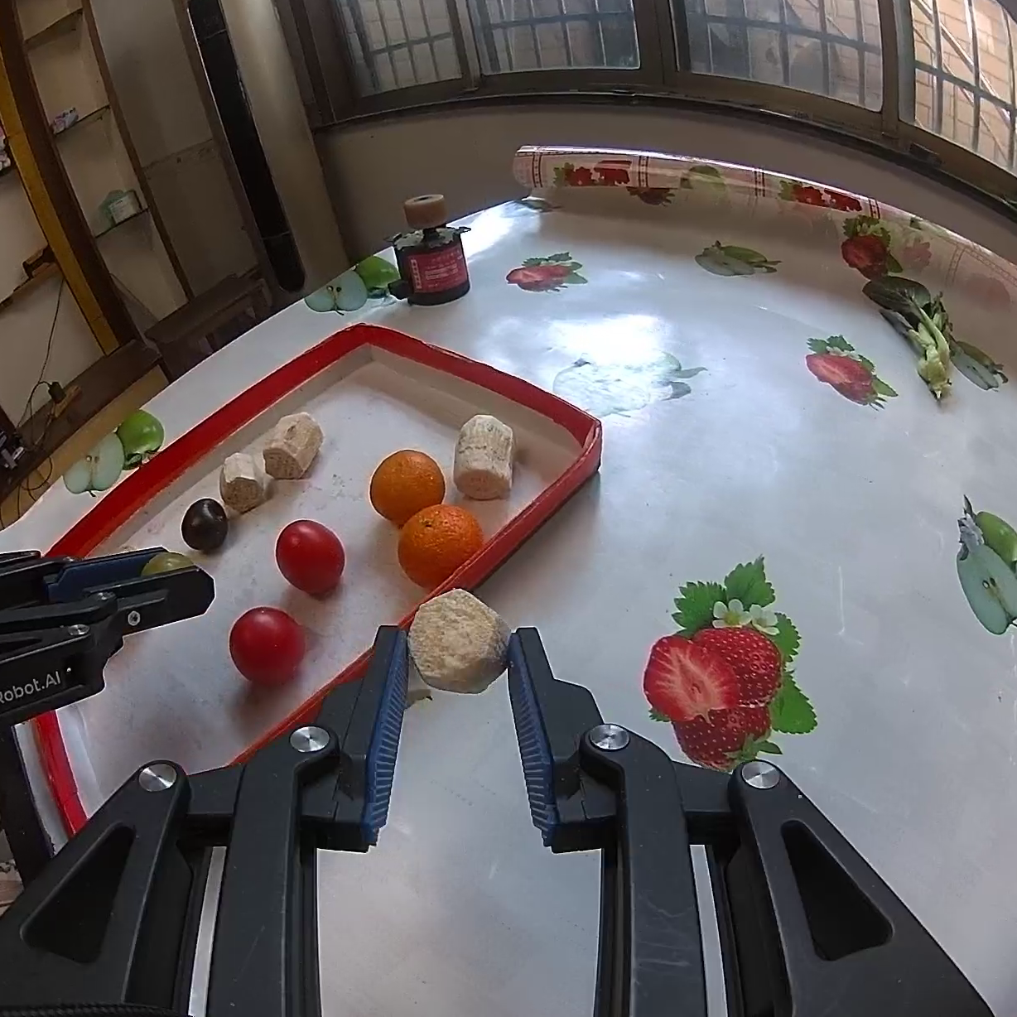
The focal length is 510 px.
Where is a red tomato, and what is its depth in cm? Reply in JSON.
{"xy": [309, 555], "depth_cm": 20.9}
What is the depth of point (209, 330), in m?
1.37
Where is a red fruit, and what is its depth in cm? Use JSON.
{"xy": [686, 682], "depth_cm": 17.2}
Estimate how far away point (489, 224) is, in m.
0.52
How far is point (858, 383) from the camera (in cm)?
26.1
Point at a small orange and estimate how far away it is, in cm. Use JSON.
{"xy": [442, 536], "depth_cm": 19.9}
